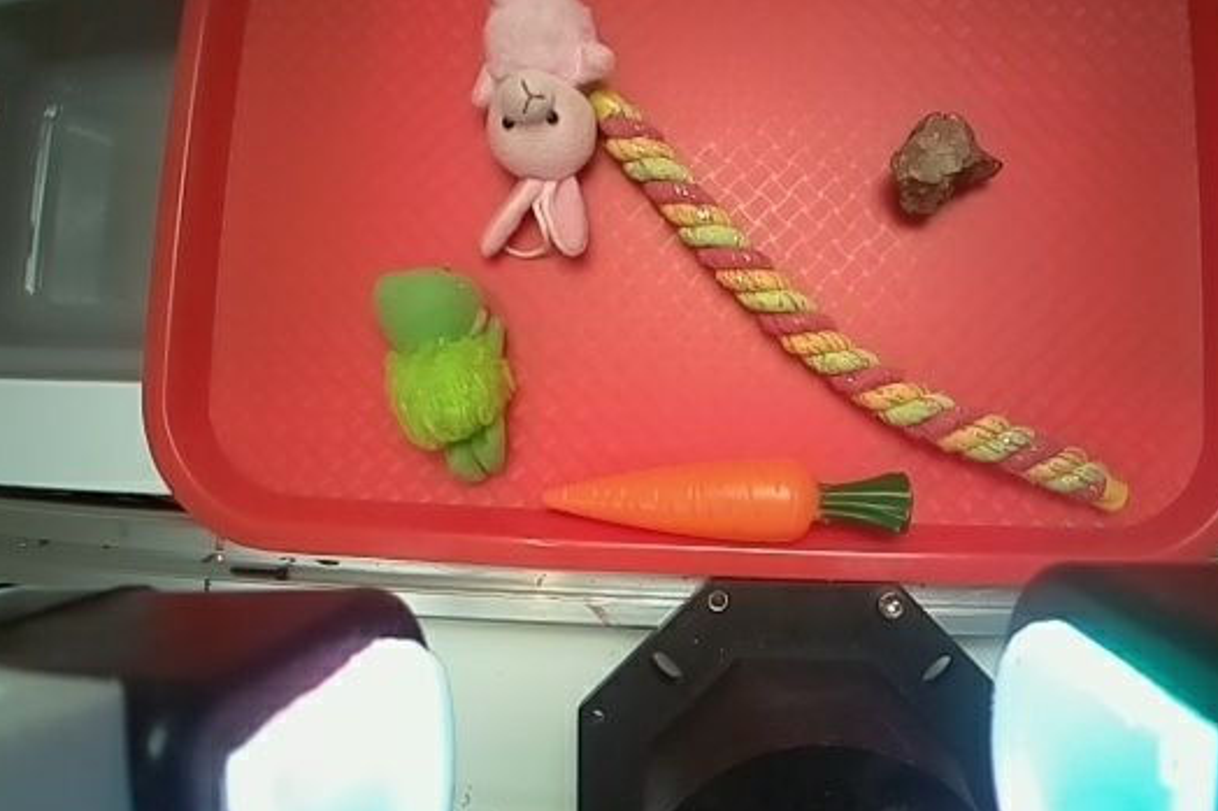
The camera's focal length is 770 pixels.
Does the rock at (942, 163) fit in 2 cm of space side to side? no
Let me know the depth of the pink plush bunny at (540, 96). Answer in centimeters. Somewhere near 27.0 cm.
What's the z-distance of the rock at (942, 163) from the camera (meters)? 0.268 m or so.
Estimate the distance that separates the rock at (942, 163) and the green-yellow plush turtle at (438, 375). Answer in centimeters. Around 19.2 cm.
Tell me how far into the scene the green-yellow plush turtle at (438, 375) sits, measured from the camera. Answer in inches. Its depth is about 10.5 in.
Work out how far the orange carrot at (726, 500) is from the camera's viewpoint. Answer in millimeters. Around 263 mm.
